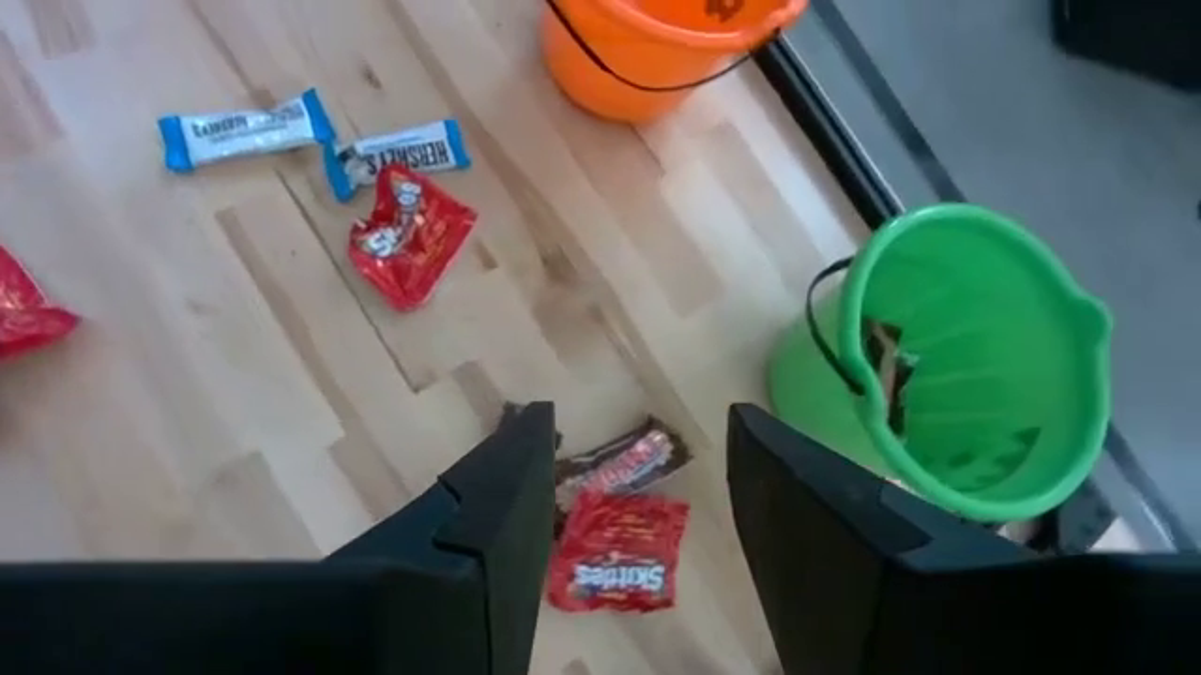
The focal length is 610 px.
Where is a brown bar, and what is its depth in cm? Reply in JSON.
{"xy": [625, 458], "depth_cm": 36.6}
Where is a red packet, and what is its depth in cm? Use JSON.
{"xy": [620, 554], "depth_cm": 36.6}
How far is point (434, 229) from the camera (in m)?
0.380
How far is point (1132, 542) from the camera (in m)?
0.478
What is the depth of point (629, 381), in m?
0.404
